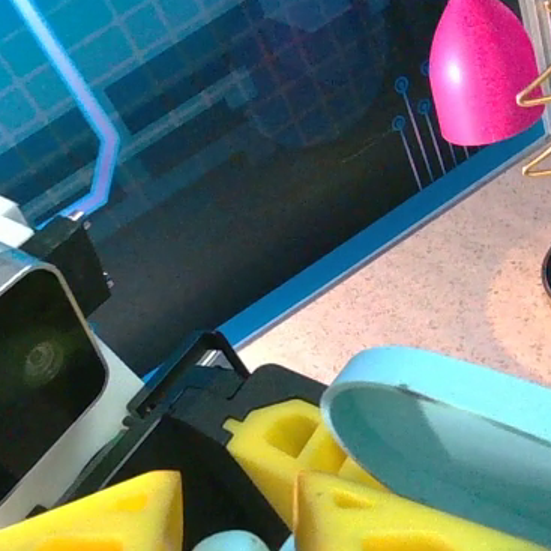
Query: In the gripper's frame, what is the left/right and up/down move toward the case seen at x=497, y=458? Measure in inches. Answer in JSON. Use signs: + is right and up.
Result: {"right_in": 1.6, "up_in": 0.3}
